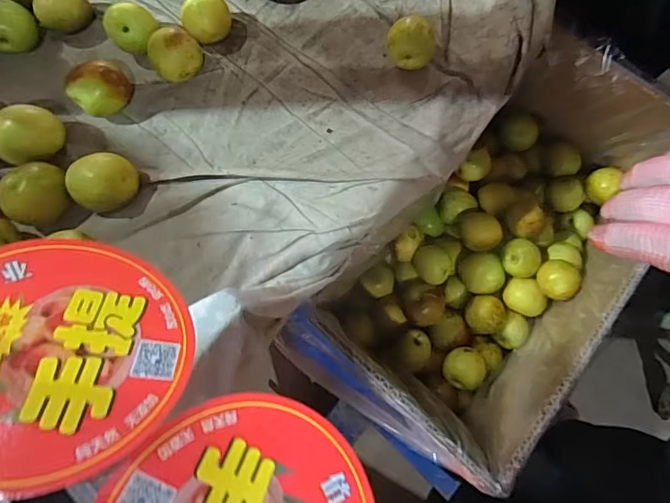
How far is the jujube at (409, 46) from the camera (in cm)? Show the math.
Edges: (412, 14), (412, 72)
Actual span ≈ 4.5 cm
Span in the image = 72 - 14 = 58 px
Focal length ≈ 470 px
Depth = focal length · actual span / span in the image = 470 · 4.5 / 58 = 36.5 cm
